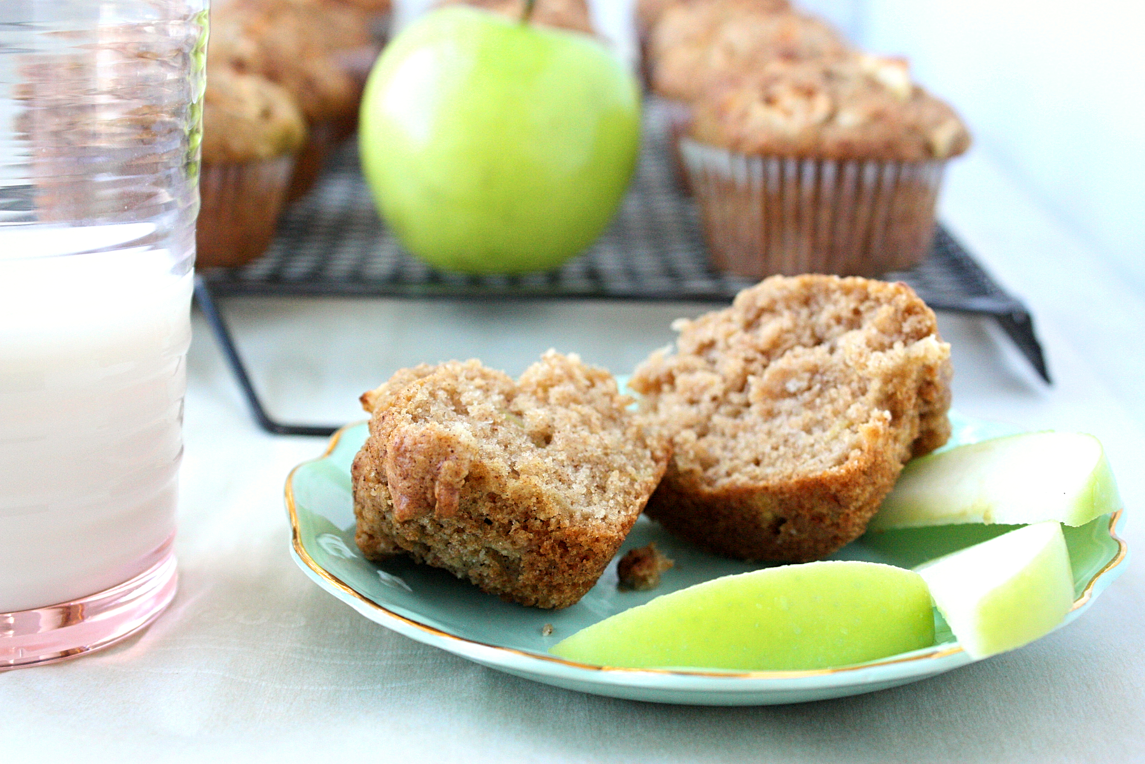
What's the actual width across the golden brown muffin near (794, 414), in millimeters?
65
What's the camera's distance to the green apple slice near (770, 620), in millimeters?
282
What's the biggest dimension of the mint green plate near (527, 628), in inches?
5.3
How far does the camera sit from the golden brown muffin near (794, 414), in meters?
0.337
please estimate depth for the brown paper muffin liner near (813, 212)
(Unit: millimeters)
494
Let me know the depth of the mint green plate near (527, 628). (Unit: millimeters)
306
